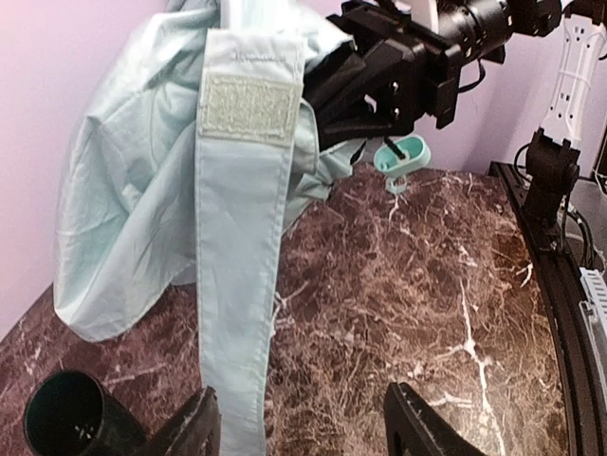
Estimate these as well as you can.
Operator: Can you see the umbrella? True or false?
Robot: True.
